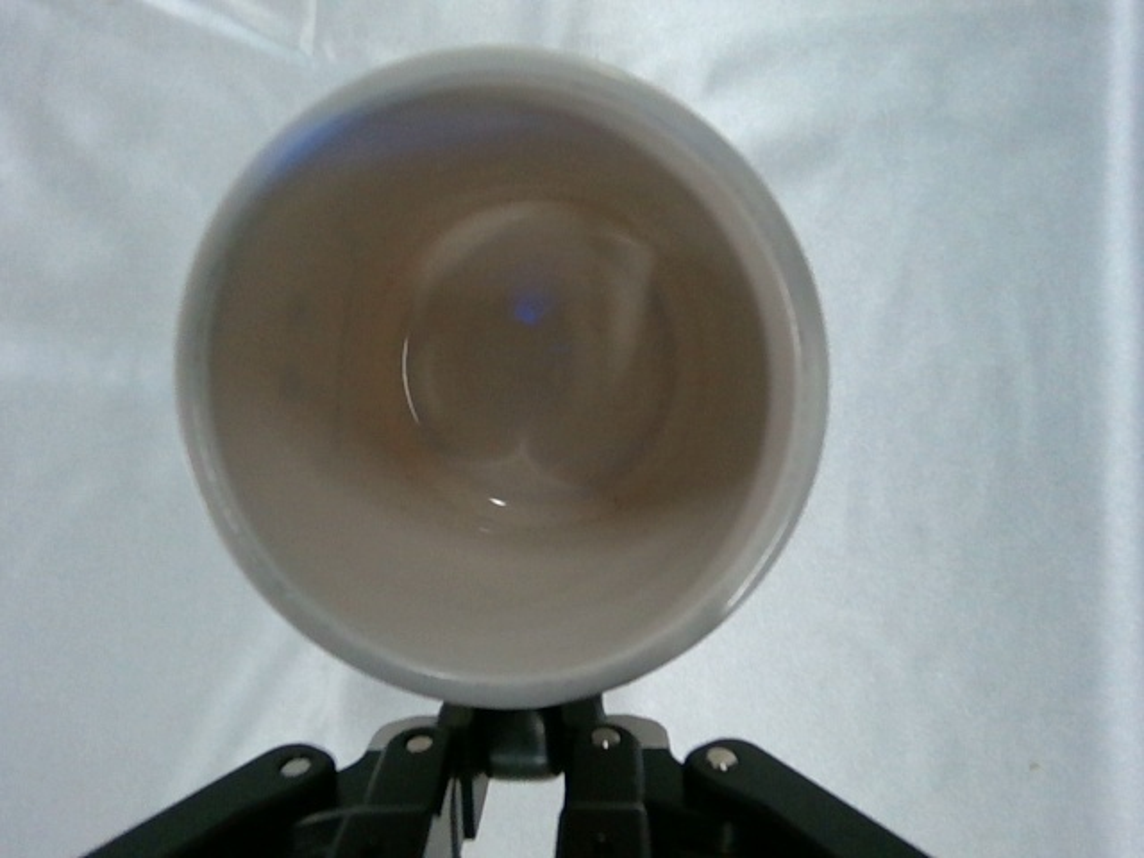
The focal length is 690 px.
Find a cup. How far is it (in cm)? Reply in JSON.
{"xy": [503, 344], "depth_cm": 18.0}
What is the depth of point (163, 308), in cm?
24.7
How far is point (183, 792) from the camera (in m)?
0.235
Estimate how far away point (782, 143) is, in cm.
25.4
